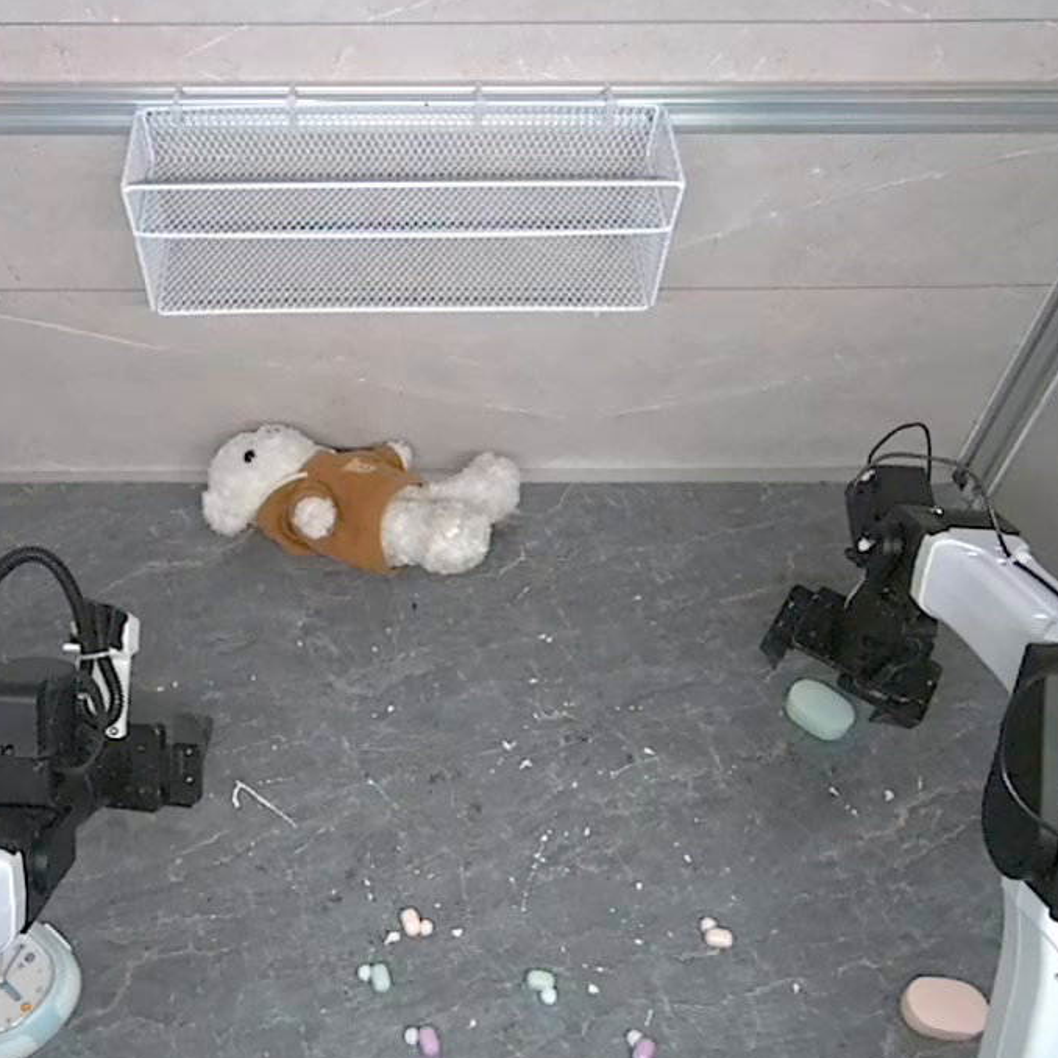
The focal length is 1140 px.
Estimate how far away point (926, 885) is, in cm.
94.4
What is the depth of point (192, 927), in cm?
91.6
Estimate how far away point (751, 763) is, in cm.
101.6
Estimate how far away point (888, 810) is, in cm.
98.7
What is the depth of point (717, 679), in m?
1.07
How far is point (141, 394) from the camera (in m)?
1.18
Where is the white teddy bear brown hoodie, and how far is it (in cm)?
(365, 501), 109.2 cm
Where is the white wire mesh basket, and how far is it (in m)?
(283, 223), 0.958 m
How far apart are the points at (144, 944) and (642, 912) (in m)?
0.40
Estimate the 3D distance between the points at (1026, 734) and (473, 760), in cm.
49.9
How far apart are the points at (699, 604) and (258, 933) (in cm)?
53.7
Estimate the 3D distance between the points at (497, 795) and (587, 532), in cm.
32.5
